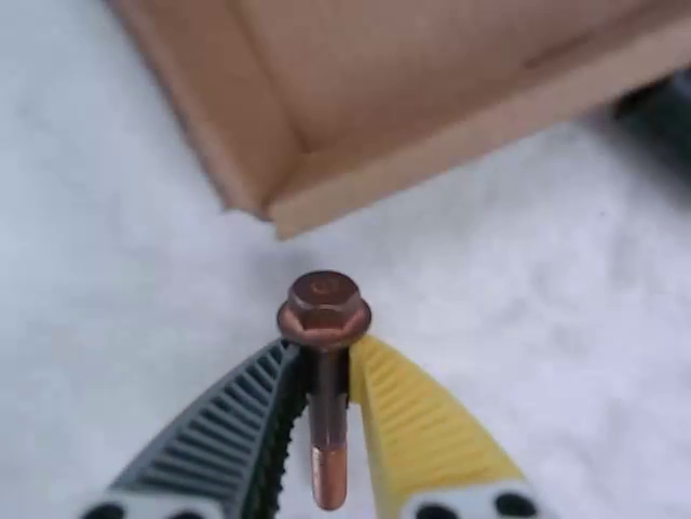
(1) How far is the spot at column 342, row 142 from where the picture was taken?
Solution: Close to 139 mm.
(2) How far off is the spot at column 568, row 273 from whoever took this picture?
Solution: Maybe 140 mm.
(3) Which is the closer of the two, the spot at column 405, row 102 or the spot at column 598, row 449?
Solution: Looks like the spot at column 405, row 102.
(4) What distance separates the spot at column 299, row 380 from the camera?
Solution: It's 116 mm away.
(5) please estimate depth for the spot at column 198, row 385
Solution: Close to 167 mm.
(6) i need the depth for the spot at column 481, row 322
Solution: Around 148 mm.
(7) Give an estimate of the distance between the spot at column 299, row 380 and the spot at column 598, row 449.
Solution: They're about 107 mm apart.
